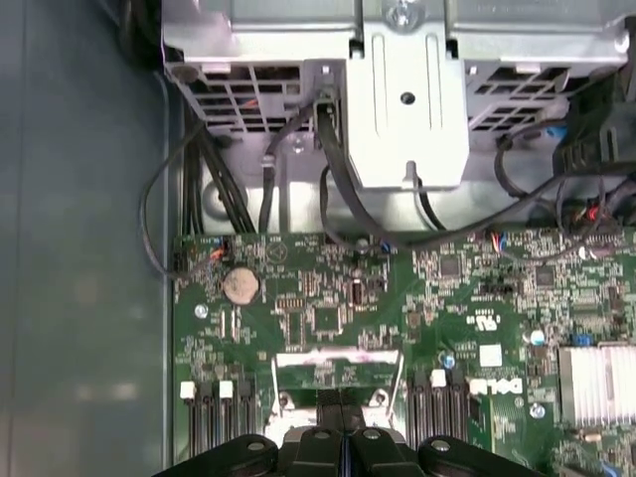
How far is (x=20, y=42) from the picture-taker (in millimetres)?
116

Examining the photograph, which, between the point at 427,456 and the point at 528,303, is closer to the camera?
the point at 427,456

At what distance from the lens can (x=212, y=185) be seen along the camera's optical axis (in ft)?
0.815

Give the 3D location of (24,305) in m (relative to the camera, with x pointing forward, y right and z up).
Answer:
(0.113, -0.084, -0.018)

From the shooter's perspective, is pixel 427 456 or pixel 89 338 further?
pixel 89 338

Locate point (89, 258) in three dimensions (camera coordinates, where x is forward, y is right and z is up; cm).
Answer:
(14.7, -8.5, -0.6)

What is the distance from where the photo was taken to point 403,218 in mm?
249

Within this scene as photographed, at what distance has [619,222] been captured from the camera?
0.770ft

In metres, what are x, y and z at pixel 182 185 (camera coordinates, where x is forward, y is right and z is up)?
(0.247, -0.084, 0.036)

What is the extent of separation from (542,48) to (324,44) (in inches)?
3.57

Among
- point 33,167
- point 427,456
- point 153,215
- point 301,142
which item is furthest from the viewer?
point 301,142

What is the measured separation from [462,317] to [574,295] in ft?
0.232

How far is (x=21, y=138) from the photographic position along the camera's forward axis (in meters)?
0.115

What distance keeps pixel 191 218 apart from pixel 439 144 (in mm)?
157

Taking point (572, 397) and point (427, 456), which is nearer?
point (427, 456)

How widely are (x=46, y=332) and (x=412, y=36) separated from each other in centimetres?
17.0

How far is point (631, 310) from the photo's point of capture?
0.774ft

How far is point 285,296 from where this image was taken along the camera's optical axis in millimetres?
230

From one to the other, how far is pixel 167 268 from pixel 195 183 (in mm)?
58

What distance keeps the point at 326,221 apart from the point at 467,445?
14.9 centimetres

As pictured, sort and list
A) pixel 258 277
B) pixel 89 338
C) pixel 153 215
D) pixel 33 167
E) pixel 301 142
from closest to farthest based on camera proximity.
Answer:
pixel 33 167 < pixel 89 338 < pixel 153 215 < pixel 258 277 < pixel 301 142

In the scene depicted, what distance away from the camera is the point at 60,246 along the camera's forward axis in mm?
130

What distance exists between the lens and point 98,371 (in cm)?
15.0
